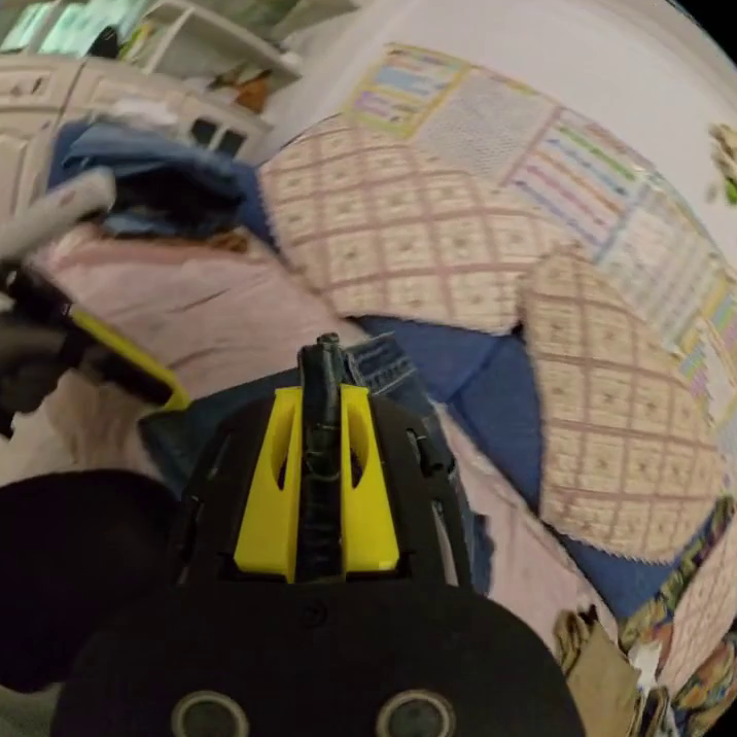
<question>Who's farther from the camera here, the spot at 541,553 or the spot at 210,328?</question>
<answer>the spot at 541,553</answer>
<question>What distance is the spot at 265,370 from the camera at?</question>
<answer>59 cm</answer>
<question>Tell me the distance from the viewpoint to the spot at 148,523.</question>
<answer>24 cm</answer>
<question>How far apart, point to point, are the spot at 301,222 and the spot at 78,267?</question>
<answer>83 cm</answer>
